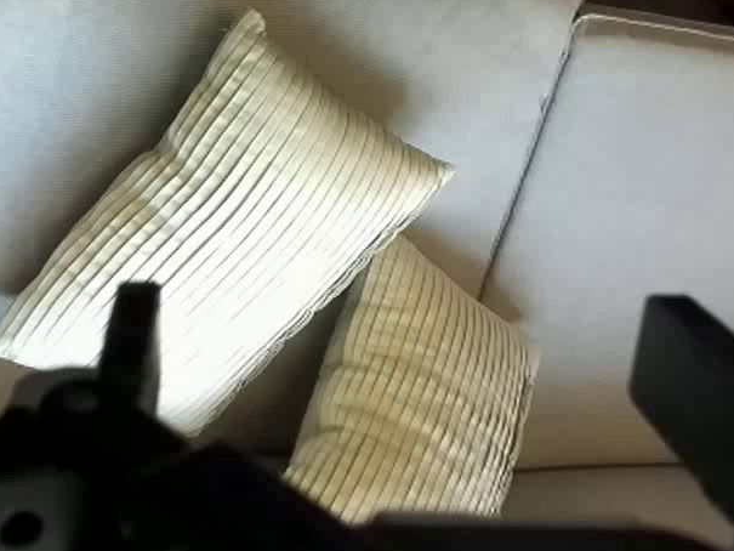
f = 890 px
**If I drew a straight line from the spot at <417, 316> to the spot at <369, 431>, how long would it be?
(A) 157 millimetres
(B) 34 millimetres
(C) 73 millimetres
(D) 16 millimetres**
(A)

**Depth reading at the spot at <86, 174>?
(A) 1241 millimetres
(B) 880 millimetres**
(B)

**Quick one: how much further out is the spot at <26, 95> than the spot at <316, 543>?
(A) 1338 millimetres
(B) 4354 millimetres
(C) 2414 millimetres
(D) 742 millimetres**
(D)

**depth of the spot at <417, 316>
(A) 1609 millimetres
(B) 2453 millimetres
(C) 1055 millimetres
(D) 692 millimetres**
(C)

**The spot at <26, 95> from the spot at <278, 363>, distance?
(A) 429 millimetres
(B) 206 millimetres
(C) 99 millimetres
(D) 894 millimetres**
(A)

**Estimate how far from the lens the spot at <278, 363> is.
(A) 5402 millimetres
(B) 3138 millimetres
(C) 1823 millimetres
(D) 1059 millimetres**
(D)

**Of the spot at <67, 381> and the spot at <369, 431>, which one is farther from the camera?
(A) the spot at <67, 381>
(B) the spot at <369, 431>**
(B)

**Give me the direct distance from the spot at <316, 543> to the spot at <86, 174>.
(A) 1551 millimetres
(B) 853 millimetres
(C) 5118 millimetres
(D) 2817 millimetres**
(B)

